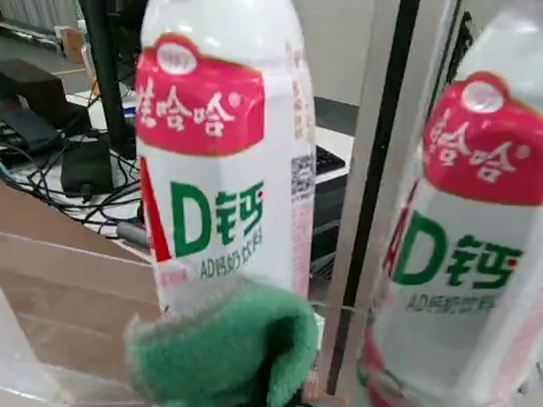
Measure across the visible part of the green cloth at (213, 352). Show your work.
Real span ≈ 6.4 cm
Endpoints: (126, 346), (312, 359)
Apparent span = sqrt((312 - 126)^2 + (359 - 346)^2) = 186 px
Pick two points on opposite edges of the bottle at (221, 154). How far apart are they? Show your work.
Real span ≈ 5.6 cm
Endpoints: (138, 157), (313, 152)
Apparent span = sqrt((313 - 138)^2 + (157 - 152)^2) = 175 px
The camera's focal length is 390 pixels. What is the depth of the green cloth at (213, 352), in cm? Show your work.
Depth = focal length * real span / apparent span = 390 * 6.4 / 186 = 13.4 cm
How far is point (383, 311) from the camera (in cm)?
14.2
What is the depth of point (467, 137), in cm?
9.9
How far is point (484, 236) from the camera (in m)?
0.104
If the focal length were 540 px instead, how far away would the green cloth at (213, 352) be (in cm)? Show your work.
Depth = focal length * real span / apparent span = 540 * 6.4 / 186 = 18.6 cm
